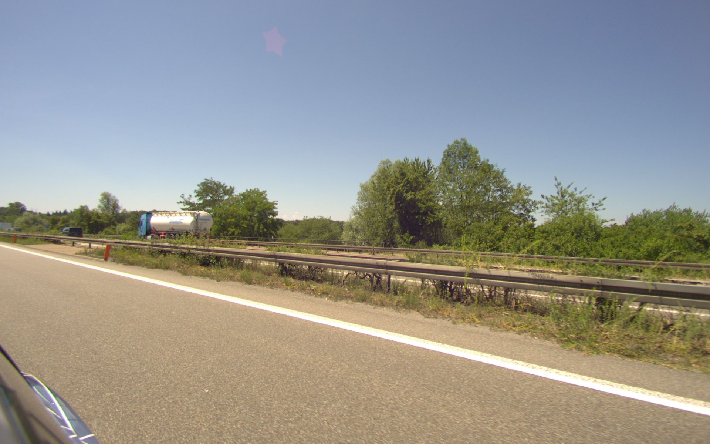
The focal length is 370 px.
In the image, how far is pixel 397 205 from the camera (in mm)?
34509

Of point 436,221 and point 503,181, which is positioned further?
point 503,181

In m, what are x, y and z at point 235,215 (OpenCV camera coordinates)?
(-15.99, -0.73, 51.92)

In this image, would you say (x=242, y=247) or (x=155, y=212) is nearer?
(x=242, y=247)

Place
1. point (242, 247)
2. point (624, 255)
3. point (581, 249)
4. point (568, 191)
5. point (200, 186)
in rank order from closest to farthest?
point (242, 247) < point (624, 255) < point (581, 249) < point (568, 191) < point (200, 186)

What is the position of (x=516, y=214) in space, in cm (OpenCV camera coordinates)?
(1643, -61, 3627)

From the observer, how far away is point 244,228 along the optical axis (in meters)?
54.3

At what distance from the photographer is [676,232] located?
26206 mm

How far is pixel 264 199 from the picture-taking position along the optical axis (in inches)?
2169

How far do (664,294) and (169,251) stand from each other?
16.0 metres

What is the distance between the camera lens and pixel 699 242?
2439cm

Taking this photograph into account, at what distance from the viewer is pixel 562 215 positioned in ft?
104

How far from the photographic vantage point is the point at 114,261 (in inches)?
619

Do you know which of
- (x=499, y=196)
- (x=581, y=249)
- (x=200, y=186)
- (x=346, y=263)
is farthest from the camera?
(x=200, y=186)

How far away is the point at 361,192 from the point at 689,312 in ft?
136

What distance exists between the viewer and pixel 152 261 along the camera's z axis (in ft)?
44.8

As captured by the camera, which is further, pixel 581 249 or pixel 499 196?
pixel 499 196

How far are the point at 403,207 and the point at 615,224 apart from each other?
56.4 ft

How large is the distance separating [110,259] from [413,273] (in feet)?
48.1

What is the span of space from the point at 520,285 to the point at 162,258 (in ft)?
41.0

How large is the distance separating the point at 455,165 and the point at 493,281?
94.4ft

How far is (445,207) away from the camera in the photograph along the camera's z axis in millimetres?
33510

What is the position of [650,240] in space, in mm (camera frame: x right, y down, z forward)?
(17929, 1124, 21981)
